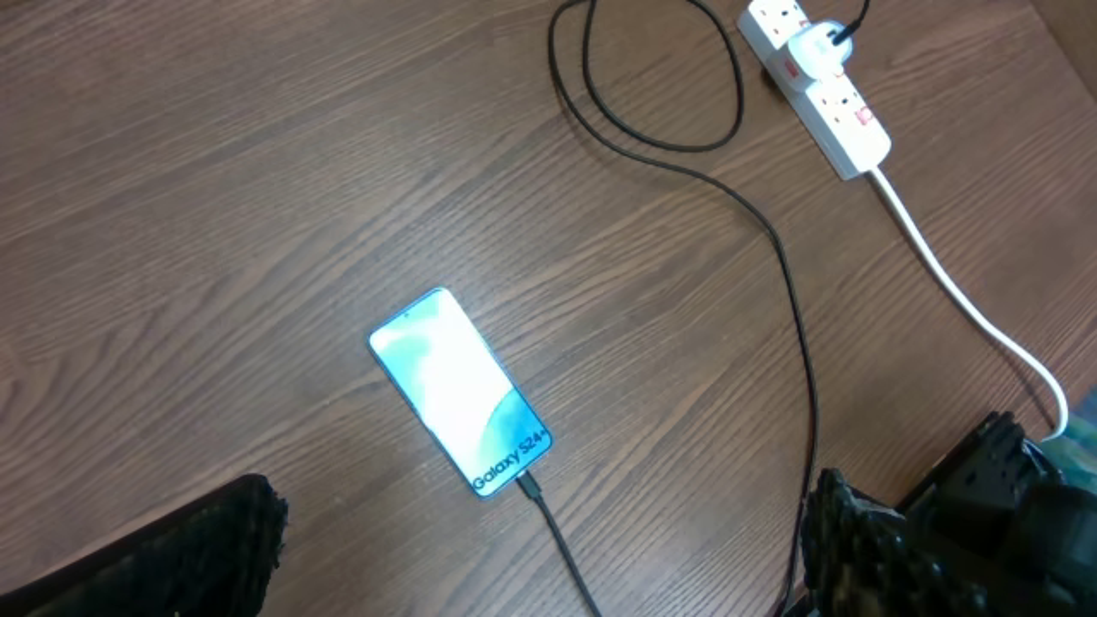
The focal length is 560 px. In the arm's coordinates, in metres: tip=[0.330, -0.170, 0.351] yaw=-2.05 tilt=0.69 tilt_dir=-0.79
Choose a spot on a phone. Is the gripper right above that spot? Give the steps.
Phone: pixel (429, 345)
Where the gripper would land: (433, 437)
Error right in the picture ≈ -0.007 m
Error up in the picture ≈ 0.072 m
Picture right, in the arm's axes = (cos(yaw), sin(yaw)) = (cos(-2.05), sin(-2.05)) = (-0.461, -0.887)
Picture up, in the arm's axes = (-sin(yaw), cos(yaw)) = (0.887, -0.461)
Move = error right × picture right + error up × picture up = -0.007 × (-0.461, -0.887) + 0.072 × (0.887, -0.461) = (0.067, -0.027) m
Goal = tip + move = (0.330, -0.170) + (0.067, -0.027) = (0.397, -0.197) m
Length of the move = √(0.067² + (-0.027)²) = 0.072 m
Lined up (within 0.02 m)? 0.072 ≥ 0.02, so no
